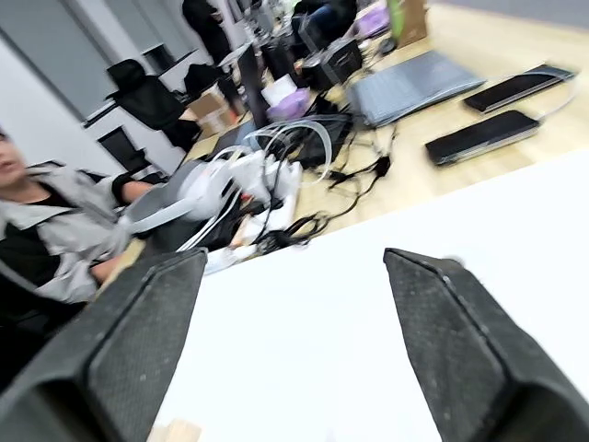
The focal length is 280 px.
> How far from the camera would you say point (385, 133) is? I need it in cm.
59.7 centimeters
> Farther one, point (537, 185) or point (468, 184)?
Point (468, 184)
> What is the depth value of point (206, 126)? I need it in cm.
123.0 centimeters
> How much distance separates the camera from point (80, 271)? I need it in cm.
81.8 centimeters
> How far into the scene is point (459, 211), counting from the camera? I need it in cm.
36.5 centimeters
